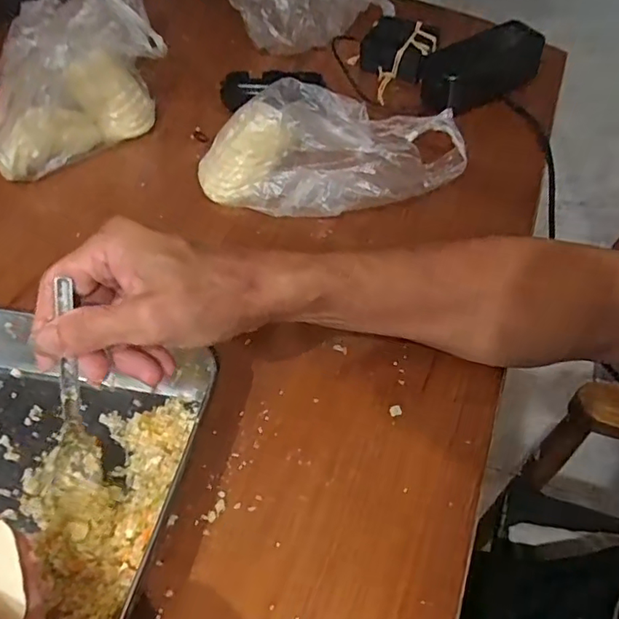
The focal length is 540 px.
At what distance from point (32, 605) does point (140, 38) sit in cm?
48.7

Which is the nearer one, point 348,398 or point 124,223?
point 124,223

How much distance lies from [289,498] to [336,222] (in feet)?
0.82

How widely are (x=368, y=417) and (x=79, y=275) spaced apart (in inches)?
7.94

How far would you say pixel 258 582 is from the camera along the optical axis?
305 millimetres

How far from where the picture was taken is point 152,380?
1.004 ft

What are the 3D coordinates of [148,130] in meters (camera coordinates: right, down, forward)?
(-0.173, -0.193, 0.592)

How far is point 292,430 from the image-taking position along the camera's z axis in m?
0.36

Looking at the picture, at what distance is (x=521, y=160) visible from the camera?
0.67 m

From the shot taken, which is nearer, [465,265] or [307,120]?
[465,265]

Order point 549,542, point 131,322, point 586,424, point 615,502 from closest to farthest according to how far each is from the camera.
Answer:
point 131,322
point 586,424
point 549,542
point 615,502

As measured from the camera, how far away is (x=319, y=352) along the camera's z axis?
404 millimetres

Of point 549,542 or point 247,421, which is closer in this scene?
point 247,421

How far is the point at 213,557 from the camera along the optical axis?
1.032 feet

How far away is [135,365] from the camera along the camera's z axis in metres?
0.30

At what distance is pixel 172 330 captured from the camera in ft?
0.90

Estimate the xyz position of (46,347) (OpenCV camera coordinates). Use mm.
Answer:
(-137, 20, 287)

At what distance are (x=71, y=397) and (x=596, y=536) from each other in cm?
62.2

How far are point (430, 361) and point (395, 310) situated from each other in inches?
3.06

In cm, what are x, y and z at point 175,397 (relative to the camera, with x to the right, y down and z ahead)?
(-9.4, 6.2, 38.1)

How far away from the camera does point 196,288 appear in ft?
0.92

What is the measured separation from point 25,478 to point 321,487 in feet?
0.62

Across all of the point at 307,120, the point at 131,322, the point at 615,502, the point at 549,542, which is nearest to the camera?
the point at 131,322
